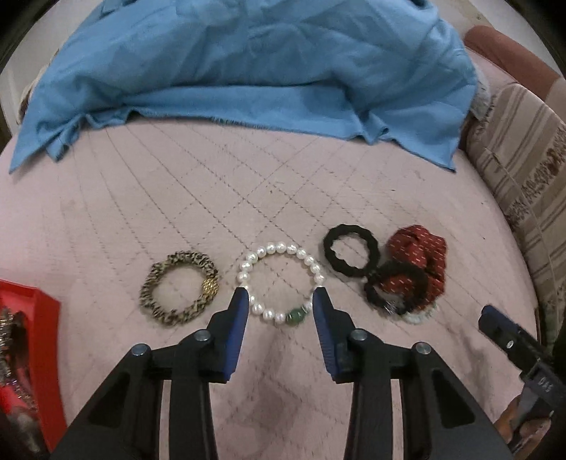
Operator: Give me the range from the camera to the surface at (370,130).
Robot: 315 mm.
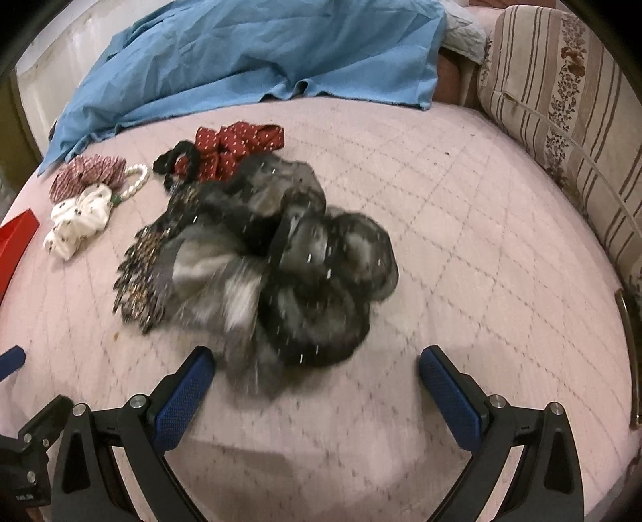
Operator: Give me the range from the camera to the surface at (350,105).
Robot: 299 mm.
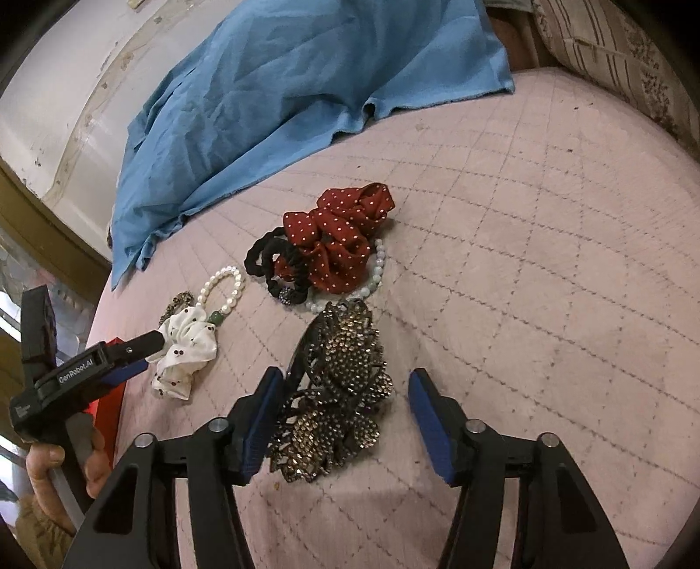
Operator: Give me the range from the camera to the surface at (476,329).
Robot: 126 mm.
